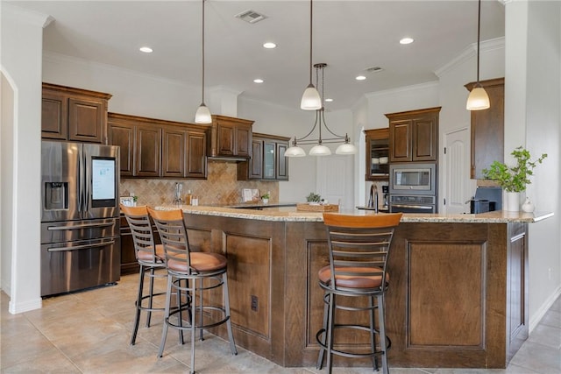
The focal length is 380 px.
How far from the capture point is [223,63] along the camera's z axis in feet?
17.7

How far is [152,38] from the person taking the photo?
14.7 feet

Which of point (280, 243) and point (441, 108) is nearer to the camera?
point (280, 243)

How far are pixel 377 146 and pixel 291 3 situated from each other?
3.76 metres

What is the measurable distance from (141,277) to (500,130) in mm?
3508

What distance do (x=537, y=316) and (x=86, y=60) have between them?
6.25 m

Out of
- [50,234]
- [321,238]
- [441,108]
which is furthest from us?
[441,108]

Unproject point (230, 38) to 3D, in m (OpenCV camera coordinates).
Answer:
(-0.60, -1.78, 4.49)

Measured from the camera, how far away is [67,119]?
4.37 metres

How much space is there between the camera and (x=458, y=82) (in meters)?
5.25

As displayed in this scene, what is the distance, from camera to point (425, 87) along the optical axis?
21.4 feet

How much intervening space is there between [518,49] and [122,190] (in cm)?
518

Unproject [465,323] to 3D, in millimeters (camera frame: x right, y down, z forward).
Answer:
(1307, 969, 2670)

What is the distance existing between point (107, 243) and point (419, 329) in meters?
3.72

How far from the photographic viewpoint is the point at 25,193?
3830 mm

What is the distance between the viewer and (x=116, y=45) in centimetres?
471

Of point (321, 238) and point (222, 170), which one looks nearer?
point (321, 238)

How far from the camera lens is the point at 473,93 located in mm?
3119

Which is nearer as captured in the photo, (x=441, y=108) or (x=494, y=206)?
(x=494, y=206)

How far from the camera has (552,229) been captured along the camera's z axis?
4152 millimetres

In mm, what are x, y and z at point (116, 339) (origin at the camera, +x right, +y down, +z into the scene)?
(-1369, 1270, 3139)

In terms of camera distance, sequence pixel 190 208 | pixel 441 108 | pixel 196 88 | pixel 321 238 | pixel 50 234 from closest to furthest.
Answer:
pixel 321 238
pixel 190 208
pixel 50 234
pixel 441 108
pixel 196 88

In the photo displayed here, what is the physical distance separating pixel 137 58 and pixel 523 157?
4.76m
